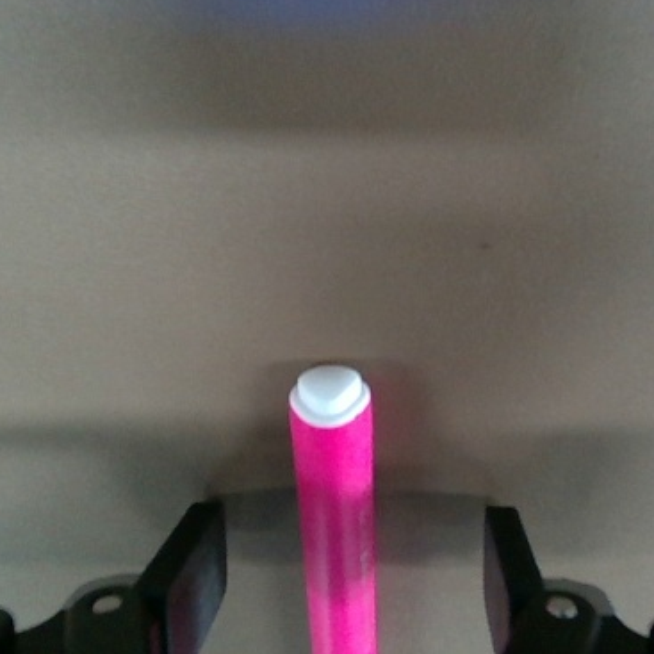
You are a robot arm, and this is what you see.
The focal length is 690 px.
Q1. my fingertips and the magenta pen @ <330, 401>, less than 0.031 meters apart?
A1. No.

